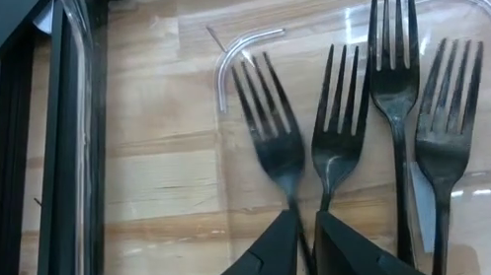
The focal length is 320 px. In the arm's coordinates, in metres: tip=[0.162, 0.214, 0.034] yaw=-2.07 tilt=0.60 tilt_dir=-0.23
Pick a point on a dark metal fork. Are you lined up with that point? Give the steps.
Dark metal fork: at (279, 145)
Spot straight below the gripper: (315, 229)
Error right in the picture ≈ -0.015 m
Error up in the picture ≈ 0.041 m
Picture right, in the arm's axes = (cos(yaw), sin(yaw)) = (cos(-2.07), sin(-2.07)) = (-0.479, -0.878)
Picture up, in the arm's axes = (-sin(yaw), cos(yaw)) = (0.878, -0.479)
Move = error right · picture right + error up · picture up = -0.015 · (-0.479, -0.878) + 0.041 · (0.878, -0.479) = (0.043, -0.006) m
New position = tip + move = (0.162, 0.214) + (0.043, -0.006) = (0.205, 0.208) m
Distance to move = √(0.043² + (-0.006)²) = 0.043 m
Lined up (within 0.02 m)? 0.043 ≥ 0.02, so no
